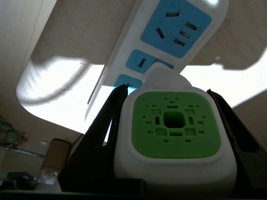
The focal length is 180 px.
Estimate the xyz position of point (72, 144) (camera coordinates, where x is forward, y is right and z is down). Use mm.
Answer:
(1793, -583, 432)

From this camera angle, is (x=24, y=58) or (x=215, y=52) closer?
(x=215, y=52)

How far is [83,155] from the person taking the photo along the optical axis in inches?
2.90

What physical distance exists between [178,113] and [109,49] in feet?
0.37

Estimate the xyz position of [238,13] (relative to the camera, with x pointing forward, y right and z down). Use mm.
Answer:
(136, 85, -70)

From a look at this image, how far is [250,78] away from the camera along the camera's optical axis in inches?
7.07

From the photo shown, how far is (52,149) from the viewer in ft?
5.36

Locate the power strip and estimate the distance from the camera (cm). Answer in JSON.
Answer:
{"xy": [167, 28], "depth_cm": 12.6}

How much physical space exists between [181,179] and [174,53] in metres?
0.10

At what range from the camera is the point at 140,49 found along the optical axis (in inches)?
5.50

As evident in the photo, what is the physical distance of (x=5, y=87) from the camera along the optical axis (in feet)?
4.29

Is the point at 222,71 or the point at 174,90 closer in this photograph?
the point at 174,90

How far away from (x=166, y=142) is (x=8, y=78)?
144.7 cm

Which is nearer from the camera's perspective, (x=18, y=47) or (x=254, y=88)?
(x=254, y=88)

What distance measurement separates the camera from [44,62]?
19.0 centimetres

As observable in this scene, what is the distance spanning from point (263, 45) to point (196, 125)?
5.30 inches

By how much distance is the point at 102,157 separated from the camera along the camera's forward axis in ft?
0.24

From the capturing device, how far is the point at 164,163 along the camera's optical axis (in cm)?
6.4
